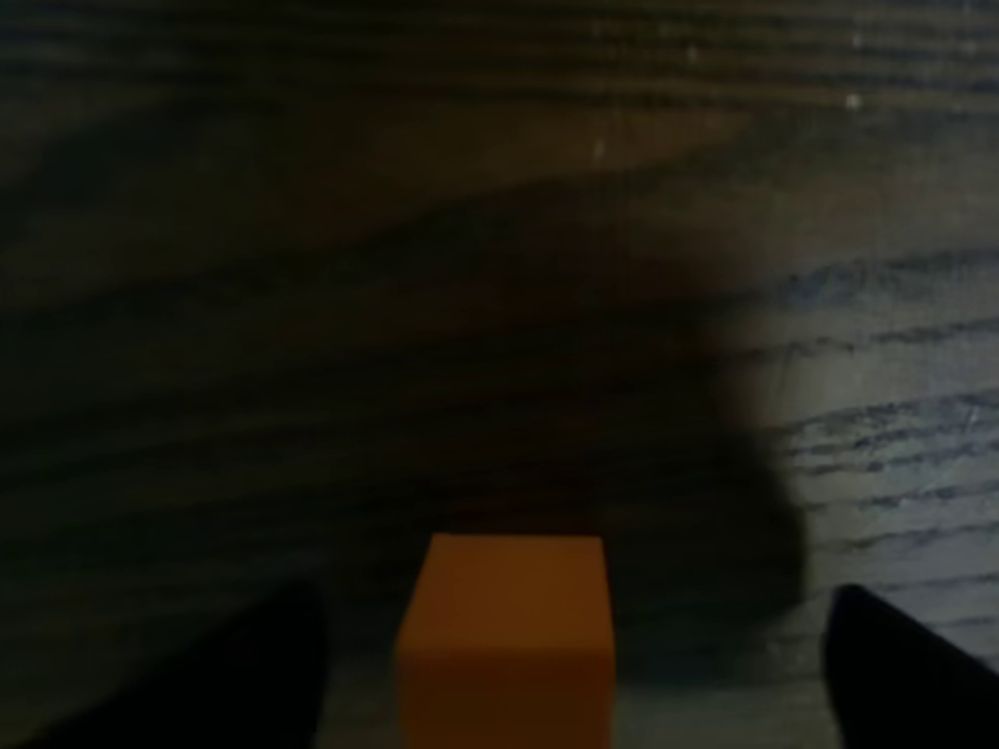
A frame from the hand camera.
tool tip to the orange cube at (504, 629), distance please
Roughly is fine. Don't use digits. Two centimetres
